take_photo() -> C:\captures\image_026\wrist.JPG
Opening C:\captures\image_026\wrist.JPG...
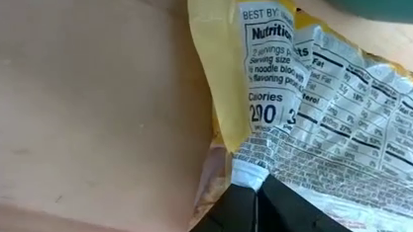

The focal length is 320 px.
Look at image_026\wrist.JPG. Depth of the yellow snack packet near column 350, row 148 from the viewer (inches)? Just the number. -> 4.8
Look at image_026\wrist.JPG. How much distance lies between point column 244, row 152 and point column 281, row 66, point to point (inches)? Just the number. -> 1.2
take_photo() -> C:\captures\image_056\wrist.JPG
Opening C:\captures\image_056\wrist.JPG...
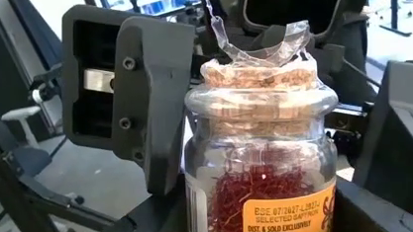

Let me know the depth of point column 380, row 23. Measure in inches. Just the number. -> 176.9
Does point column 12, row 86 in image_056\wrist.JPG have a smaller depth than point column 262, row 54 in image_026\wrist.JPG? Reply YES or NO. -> NO
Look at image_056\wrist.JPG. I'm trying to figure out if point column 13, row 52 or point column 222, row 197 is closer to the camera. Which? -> point column 222, row 197
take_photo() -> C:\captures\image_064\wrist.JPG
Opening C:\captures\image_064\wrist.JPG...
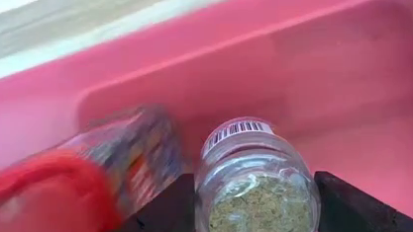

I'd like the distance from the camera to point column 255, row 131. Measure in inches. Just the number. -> 4.4
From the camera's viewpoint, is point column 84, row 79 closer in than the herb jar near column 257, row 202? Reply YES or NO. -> NO
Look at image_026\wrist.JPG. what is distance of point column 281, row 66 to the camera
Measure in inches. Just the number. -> 4.2
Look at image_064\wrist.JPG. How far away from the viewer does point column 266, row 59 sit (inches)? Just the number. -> 5.8
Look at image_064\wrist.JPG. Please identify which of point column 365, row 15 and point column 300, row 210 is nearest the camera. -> point column 300, row 210
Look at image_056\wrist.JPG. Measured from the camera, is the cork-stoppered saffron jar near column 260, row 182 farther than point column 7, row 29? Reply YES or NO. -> NO
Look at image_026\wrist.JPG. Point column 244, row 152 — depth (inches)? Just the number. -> 4.0
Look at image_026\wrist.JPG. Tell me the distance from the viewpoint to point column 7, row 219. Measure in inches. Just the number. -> 4.5
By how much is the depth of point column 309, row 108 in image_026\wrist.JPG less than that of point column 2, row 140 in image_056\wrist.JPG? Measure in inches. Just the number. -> 13.6
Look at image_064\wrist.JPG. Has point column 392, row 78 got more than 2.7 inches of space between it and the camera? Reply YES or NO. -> YES
